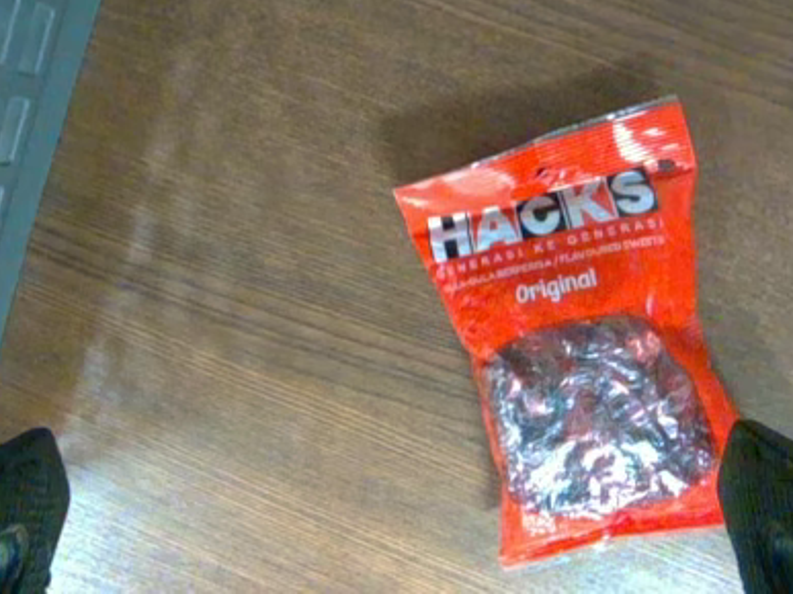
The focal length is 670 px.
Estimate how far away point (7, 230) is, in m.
0.283
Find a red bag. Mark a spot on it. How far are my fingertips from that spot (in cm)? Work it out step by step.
Where the fingertips would meet: at (390, 461), depth: about 9.5 cm
Red bag: at (552, 226), depth: about 25.7 cm
Ahead = object depth - fingertip depth = 25.7 - 9.5 = 16.2 cm
Right of the fingertips: about 6.1 cm
Down from the fingertips: about -3.4 cm
Distance = sqrt(ahead^2 + right^2 + down^2) = sqrt(16.2^2 + 6.1^2 + (-3.4)^2) = 17.6 cm
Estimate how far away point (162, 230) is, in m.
0.305
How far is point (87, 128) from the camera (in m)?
0.308
